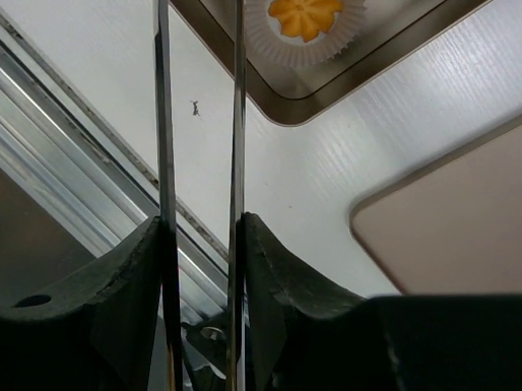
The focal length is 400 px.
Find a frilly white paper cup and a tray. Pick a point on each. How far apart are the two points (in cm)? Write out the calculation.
Frilly white paper cup: at (289, 51), depth ~ 25.9 cm
Tray: at (402, 22), depth ~ 25.4 cm
Offset across the image ~ 7.4 cm
Depth offset = 25.9 - 25.4 = 0.5 cm
Total distance = sqrt(offset across the image**2 + depth offset**2) = sqrt(7.4**2 + 0.5**2) = 7.4 cm
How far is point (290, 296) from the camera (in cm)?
7.4
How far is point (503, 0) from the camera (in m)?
0.237
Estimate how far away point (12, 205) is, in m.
0.416
